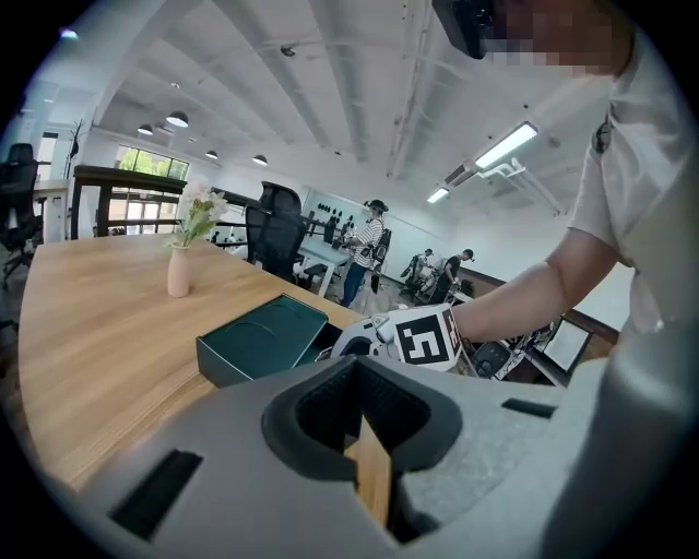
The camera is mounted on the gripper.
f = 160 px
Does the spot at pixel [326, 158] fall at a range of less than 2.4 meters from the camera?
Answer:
No.
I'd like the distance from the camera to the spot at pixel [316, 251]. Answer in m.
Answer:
1.488 meters or so.
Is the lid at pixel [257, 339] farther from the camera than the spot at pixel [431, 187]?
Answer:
No.
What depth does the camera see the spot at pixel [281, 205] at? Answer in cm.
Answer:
The depth is 90.1 centimeters.
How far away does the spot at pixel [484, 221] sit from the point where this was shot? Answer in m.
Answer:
That's 3.491 meters.
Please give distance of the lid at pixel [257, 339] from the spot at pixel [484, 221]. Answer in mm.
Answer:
roughly 5103 millimeters
